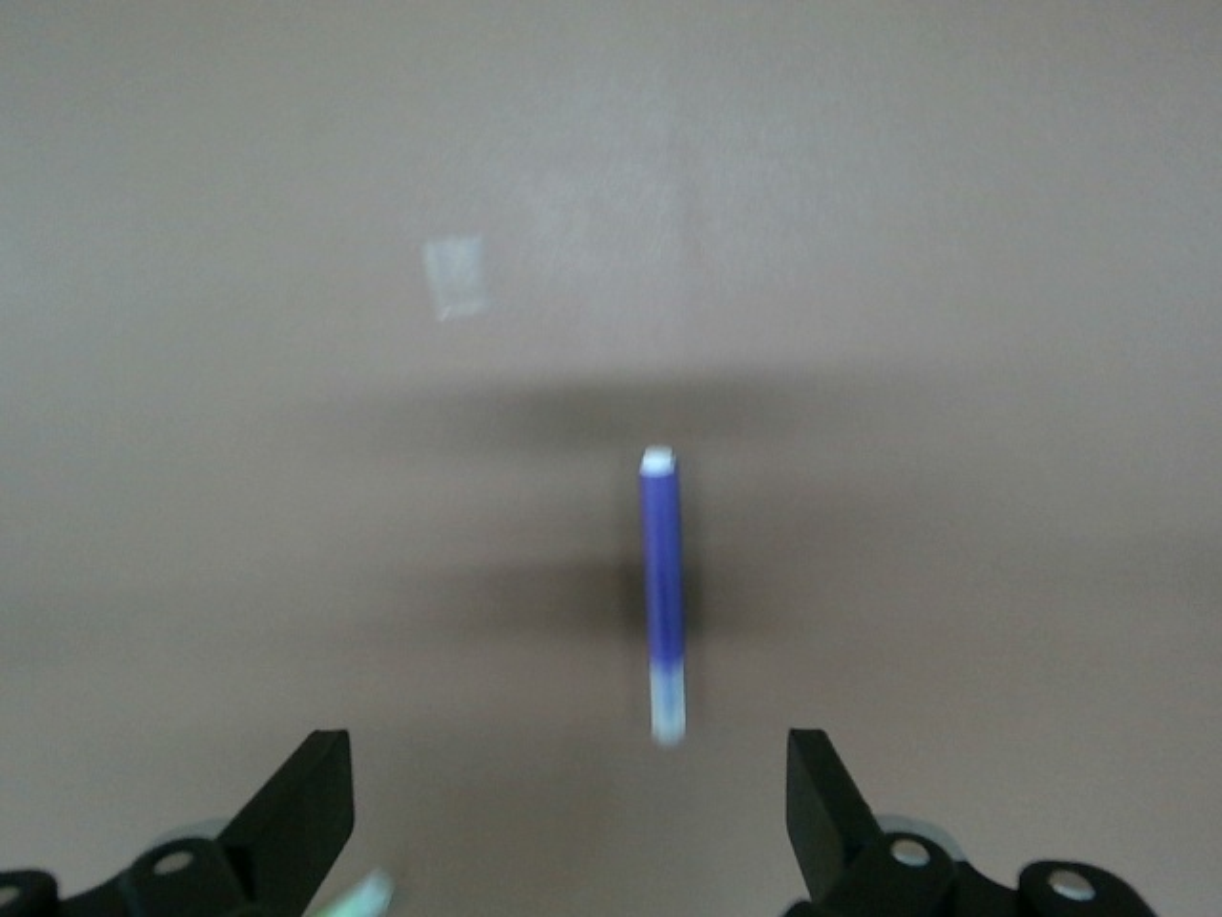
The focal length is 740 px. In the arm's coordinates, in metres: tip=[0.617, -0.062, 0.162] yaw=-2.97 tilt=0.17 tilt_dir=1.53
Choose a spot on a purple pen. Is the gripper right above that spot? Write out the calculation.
Purple pen: pixel (659, 476)
Spot straight below the gripper: (606, 510)
Offset right in the picture ≈ 0.023 m
Offset up in the picture ≈ 0.017 m
Picture right, in the arm's axes = (cos(yaw), sin(yaw)) = (cos(-2.97), sin(-2.97)) = (-0.985, -0.171)
Picture up, in the arm's axes = (-sin(yaw), cos(yaw)) = (0.171, -0.985)
Move = offset right × picture right + offset up × picture up = 0.023 × (-0.985, -0.171) + 0.017 × (0.171, -0.985) = (-0.020, -0.021) m
Target = tip + move = (0.617, -0.062) + (-0.020, -0.021) = (0.597, -0.083) m
Distance to move = √((-0.020)² + (-0.021)²) = 0.029 m
Lined up (within 0.02 m)? 0.029 ≥ 0.02, so no
